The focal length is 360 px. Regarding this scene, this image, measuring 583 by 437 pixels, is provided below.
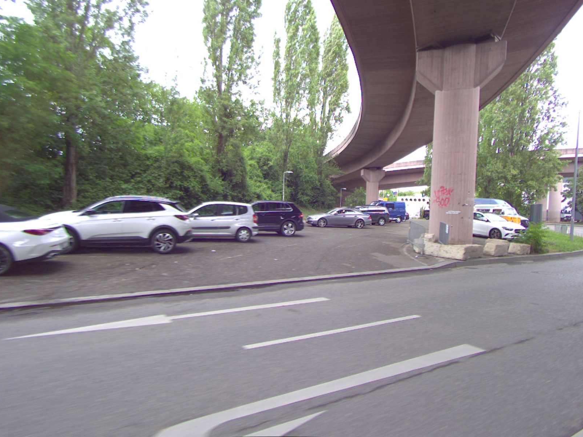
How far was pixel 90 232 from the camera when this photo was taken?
9924mm

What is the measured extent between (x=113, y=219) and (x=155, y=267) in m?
2.48

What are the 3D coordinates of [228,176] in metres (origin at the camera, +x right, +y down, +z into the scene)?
(-5.04, -3.26, 28.55)

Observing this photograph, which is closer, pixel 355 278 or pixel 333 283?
pixel 333 283

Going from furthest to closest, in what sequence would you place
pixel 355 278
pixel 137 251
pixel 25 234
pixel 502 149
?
pixel 502 149 → pixel 137 251 → pixel 355 278 → pixel 25 234

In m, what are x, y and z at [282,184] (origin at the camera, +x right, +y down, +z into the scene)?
(-0.94, -3.44, 38.16)

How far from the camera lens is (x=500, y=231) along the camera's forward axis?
2064cm

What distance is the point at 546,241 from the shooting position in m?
18.7

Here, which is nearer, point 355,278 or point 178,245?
point 355,278

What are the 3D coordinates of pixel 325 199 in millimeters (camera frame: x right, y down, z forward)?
(4500, -2494, 48671)

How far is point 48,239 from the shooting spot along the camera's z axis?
764 centimetres

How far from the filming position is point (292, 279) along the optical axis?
27.9 ft

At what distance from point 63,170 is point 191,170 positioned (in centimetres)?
756

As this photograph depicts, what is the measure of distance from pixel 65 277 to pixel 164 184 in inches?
627

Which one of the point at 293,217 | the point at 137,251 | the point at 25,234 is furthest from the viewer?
the point at 293,217

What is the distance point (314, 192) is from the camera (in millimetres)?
46509

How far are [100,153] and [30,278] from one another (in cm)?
1727

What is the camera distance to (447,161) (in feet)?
57.6

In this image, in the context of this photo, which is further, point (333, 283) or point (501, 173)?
point (501, 173)

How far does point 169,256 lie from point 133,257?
963mm

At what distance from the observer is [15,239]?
23.7 feet

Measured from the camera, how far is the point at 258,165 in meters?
38.2

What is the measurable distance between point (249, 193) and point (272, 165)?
9.63 metres
